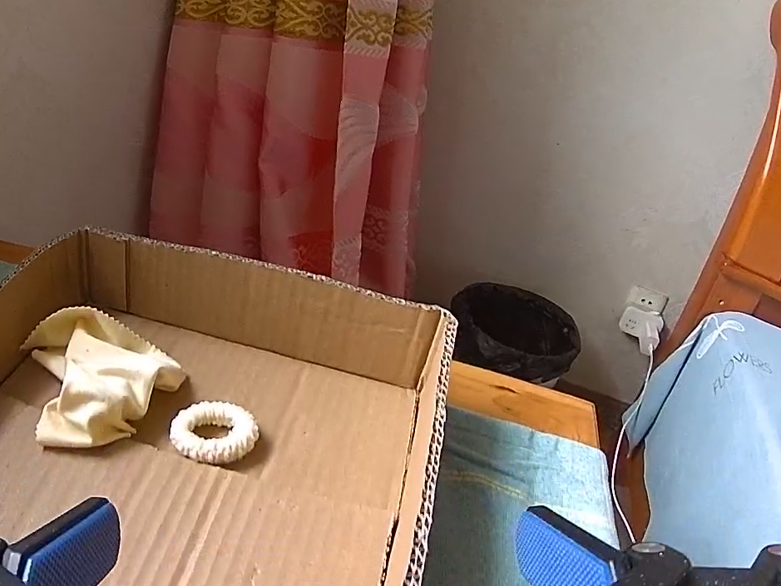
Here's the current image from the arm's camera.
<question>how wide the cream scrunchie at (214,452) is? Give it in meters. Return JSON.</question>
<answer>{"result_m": 0.047}</answer>
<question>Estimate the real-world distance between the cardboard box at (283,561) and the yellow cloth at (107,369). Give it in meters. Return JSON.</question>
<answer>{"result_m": 0.140}</answer>
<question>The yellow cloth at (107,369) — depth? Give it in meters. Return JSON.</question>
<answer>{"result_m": 0.323}</answer>
